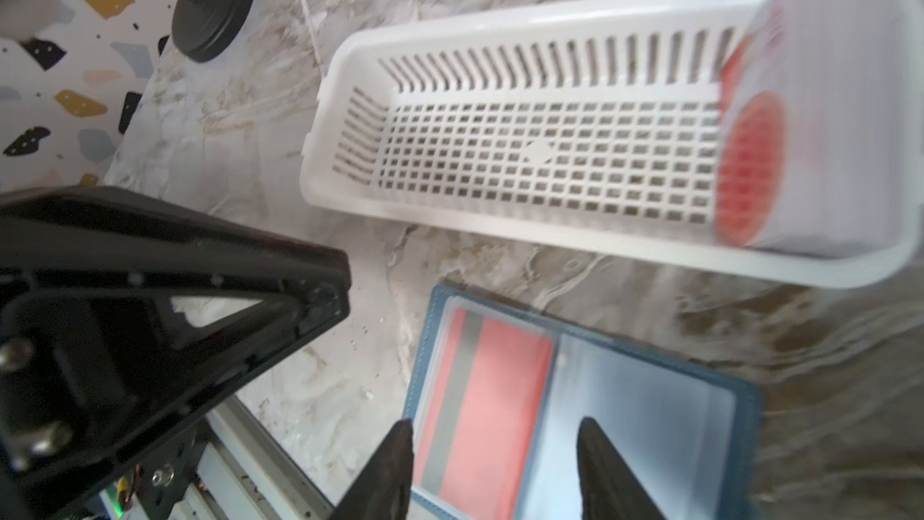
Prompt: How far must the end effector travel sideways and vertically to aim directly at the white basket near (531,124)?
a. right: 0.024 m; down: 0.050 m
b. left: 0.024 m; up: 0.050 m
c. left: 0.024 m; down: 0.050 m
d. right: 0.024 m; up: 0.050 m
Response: d

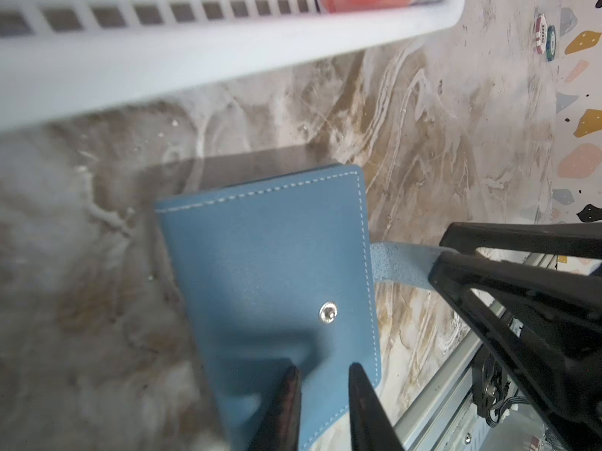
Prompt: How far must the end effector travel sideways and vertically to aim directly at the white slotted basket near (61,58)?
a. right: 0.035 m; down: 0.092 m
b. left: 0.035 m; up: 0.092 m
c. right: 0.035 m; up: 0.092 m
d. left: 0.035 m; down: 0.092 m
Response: b

